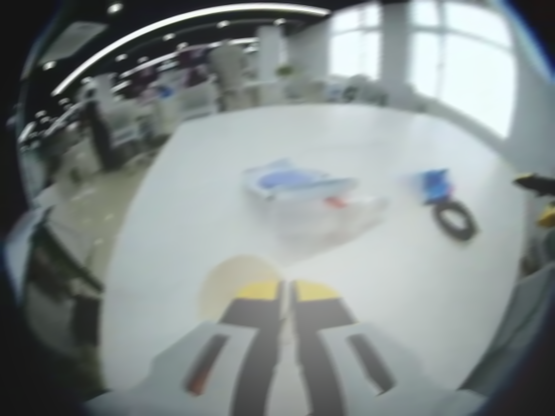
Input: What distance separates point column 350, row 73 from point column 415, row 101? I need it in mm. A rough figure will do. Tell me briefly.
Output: Close to 2502 mm.
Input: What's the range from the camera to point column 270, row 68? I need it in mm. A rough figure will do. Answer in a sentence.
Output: It's 4244 mm away.
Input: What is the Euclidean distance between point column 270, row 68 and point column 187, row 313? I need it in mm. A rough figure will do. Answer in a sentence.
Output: They're about 5716 mm apart.
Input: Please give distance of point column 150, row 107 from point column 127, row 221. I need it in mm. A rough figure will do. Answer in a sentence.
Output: My estimate is 3324 mm.
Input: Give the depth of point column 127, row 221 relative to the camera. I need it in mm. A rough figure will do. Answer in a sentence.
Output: The depth is 267 mm.
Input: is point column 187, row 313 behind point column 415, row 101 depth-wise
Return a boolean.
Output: False
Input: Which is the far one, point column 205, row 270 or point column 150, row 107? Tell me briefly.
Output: Looks like point column 150, row 107.
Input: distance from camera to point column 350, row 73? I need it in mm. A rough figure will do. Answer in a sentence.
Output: It's roughly 2932 mm from the lens.
